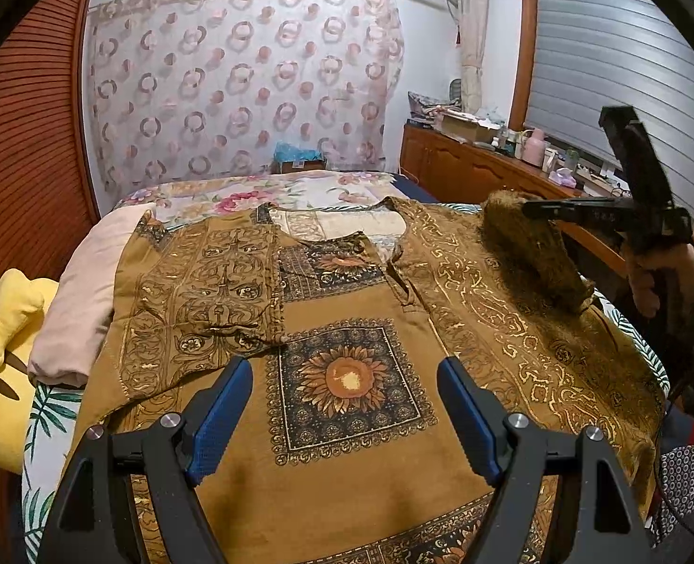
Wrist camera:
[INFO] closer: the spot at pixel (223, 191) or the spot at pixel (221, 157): The spot at pixel (223, 191)
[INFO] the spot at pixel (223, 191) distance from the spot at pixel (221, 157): 80 centimetres
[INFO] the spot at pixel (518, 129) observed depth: 157 centimetres
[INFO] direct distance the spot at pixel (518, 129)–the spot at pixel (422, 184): 87 centimetres
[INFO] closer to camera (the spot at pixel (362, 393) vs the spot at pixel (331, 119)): The spot at pixel (362, 393)
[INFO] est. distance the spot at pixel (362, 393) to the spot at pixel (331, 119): 211 centimetres
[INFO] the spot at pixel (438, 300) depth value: 26 centimetres
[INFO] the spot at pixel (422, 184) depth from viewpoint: 210 centimetres
